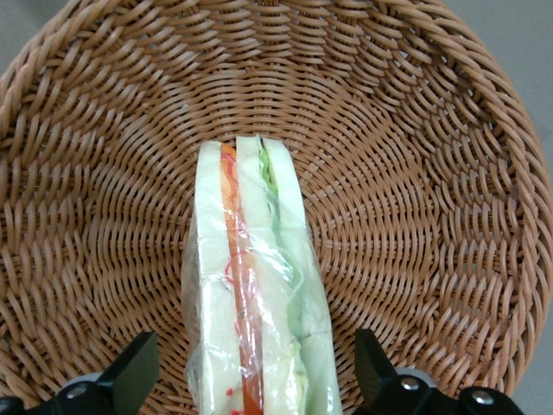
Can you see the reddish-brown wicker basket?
yes

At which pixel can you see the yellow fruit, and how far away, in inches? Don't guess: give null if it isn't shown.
null

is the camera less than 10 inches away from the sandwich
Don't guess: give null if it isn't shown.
yes

